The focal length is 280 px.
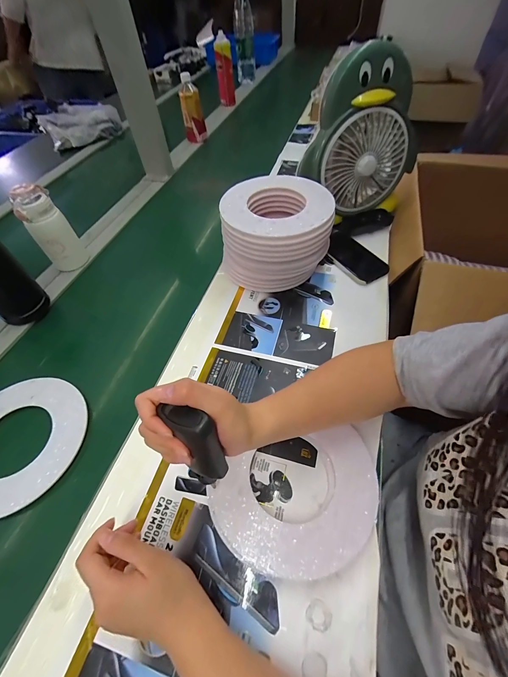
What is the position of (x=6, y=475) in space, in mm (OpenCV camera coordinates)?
(-325, 181, 374)

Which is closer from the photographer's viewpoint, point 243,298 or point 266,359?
point 266,359

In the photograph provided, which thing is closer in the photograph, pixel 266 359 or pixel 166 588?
pixel 166 588

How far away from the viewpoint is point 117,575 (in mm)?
248

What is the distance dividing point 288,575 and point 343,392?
19.7 centimetres

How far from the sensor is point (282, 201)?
1.758 feet

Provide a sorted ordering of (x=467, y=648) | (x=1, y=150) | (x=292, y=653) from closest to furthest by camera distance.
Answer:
1. (x=467, y=648)
2. (x=292, y=653)
3. (x=1, y=150)

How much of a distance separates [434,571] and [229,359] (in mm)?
344

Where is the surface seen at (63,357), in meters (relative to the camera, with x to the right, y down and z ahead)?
(-0.403, 0.040, 0.602)

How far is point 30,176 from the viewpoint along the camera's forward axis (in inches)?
56.75

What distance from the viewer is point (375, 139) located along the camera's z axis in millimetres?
584

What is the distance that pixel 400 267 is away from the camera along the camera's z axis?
62.4 cm

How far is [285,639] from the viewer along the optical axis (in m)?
0.275

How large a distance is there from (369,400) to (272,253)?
26.6cm

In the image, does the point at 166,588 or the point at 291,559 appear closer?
the point at 166,588

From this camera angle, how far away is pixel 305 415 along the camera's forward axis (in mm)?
321

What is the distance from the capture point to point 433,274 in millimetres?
491

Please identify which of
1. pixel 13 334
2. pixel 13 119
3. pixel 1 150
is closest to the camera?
pixel 13 334

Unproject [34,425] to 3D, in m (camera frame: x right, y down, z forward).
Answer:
(-0.320, 0.127, 0.414)

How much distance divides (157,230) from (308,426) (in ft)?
2.005

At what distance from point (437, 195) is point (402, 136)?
0.326 m

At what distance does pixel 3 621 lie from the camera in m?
0.289

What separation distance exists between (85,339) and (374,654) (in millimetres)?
683
